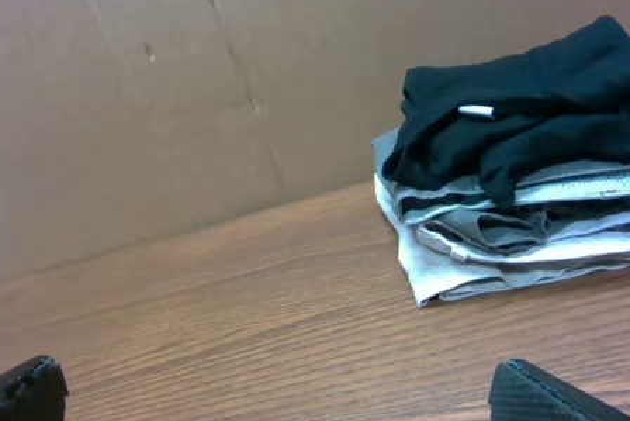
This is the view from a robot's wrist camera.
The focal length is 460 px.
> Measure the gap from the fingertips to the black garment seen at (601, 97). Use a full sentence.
The straight-line distance between the gripper tips and the black garment seen at (601, 97) is 323 mm.
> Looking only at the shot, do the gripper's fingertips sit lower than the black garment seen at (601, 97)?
Yes.
